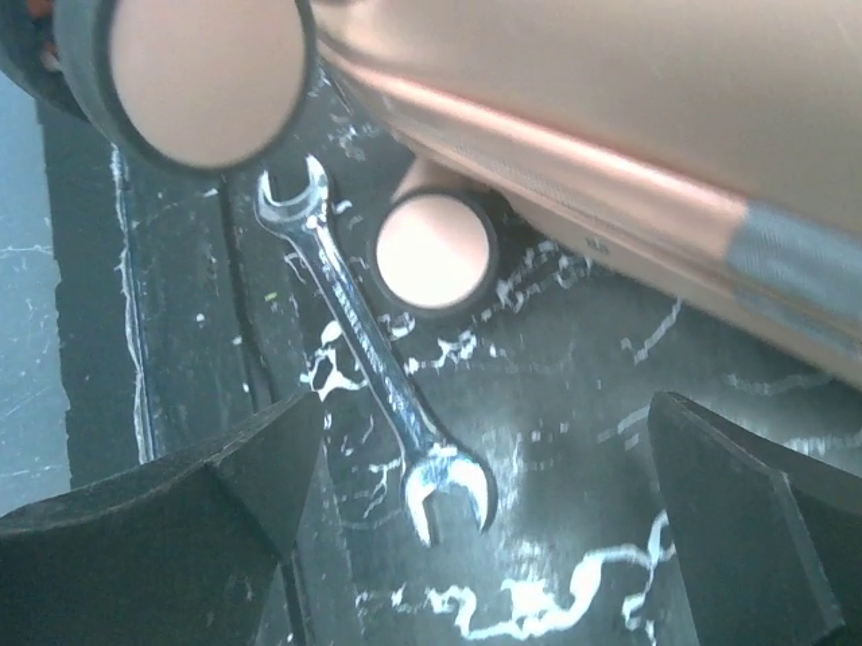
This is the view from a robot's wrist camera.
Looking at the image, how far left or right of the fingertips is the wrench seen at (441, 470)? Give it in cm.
2.1 centimetres to the left.
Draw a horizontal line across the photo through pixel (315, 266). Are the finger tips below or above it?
In the photo, the finger tips are below pixel (315, 266).
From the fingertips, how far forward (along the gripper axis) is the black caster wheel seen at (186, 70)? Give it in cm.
3.6 centimetres.
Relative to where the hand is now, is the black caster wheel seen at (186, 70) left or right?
That's left.
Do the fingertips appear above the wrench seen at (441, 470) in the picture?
Yes.
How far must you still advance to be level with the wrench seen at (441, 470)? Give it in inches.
About 1.7 inches, forward only.
